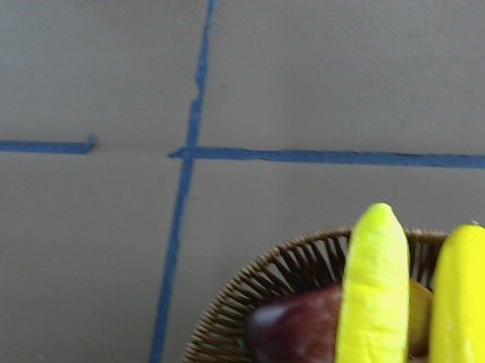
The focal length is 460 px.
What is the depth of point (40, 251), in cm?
37.5
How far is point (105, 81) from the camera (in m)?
0.39
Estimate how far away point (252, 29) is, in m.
0.38
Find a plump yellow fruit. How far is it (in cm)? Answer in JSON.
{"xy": [371, 348], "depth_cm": 21.9}
